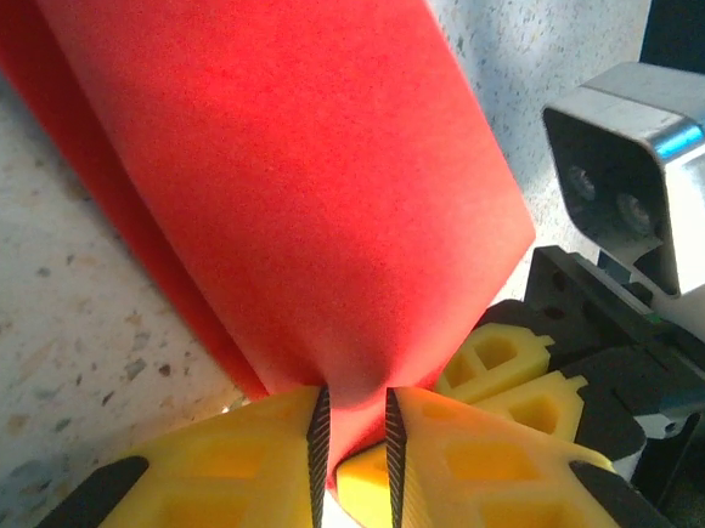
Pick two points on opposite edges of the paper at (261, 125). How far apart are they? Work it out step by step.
True span: about 5.4 cm
Opposite edges: (118, 230), (427, 4)
Span in the image = sqrt((427 - 118)^2 + (230 - 4)^2) = 383 px
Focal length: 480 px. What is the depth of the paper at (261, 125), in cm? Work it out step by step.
Depth = focal length * true span / span in the image = 480 * 5.4 / 383 = 6.8 cm
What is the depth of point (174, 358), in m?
0.077
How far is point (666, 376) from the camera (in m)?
0.109
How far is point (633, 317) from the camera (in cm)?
12.9
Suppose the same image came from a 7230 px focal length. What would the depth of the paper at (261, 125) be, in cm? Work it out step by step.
Depth = focal length * true span / span in the image = 7230 * 5.4 / 383 = 101.9 cm
